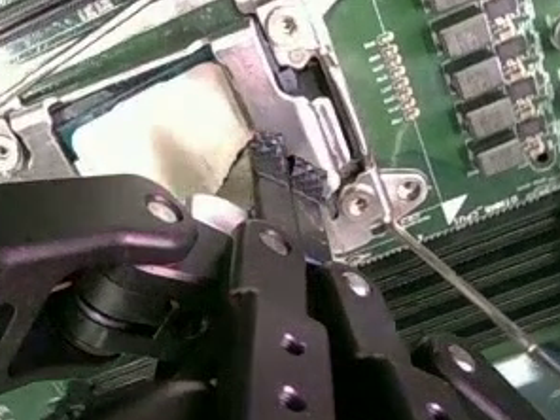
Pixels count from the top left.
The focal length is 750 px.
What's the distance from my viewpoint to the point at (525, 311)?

8.1 inches

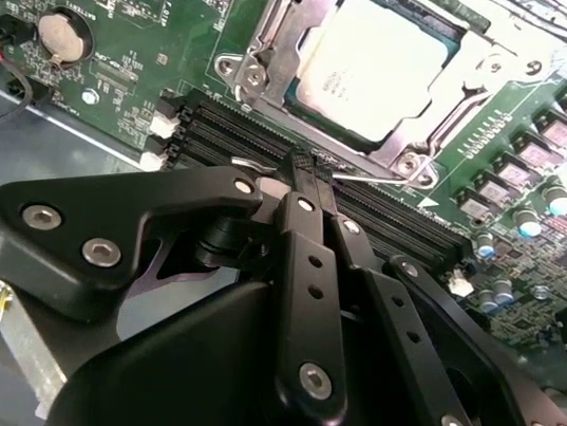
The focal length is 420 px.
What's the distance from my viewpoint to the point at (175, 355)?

2.5 inches

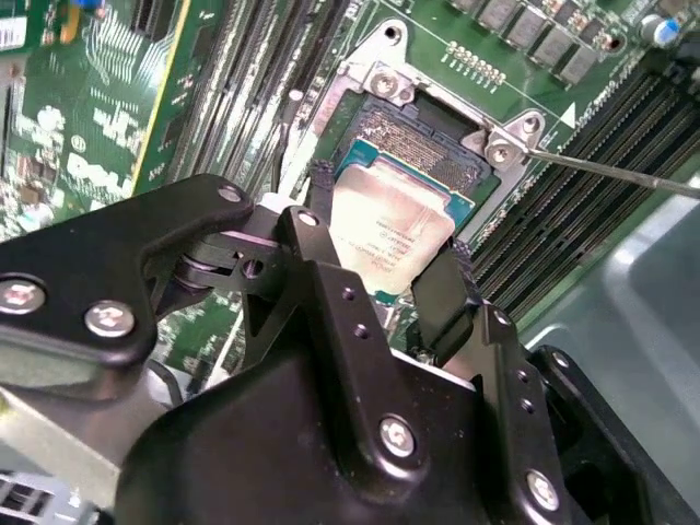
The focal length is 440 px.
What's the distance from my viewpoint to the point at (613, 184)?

6.1 inches

